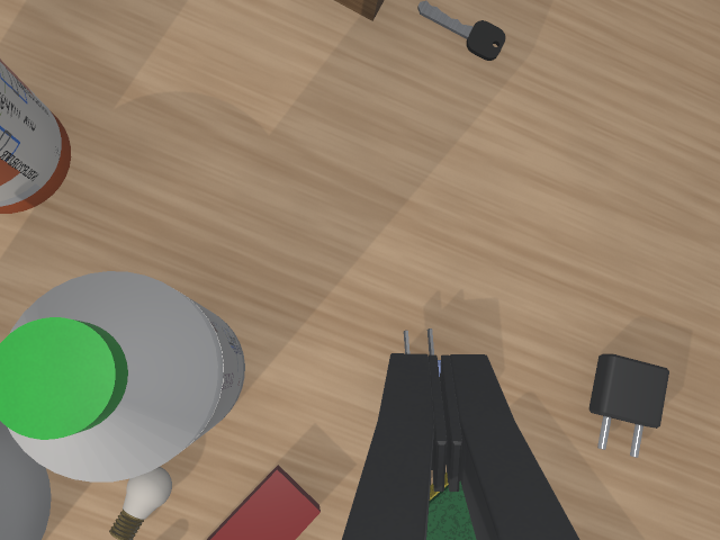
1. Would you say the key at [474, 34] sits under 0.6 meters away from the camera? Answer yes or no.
yes
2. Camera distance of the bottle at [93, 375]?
0.172 meters
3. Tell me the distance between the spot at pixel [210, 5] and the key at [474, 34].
0.149 meters
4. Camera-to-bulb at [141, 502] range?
0.317 meters
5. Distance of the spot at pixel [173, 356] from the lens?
0.209 meters
